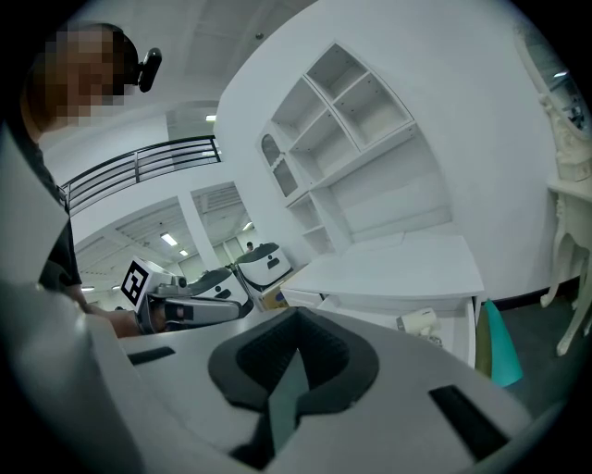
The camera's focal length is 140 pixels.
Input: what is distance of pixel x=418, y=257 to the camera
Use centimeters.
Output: 46.1 cm
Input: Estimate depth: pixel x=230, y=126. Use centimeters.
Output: 171.9 cm
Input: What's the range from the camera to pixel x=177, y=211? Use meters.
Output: 2.446 m
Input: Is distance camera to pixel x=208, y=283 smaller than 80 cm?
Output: no
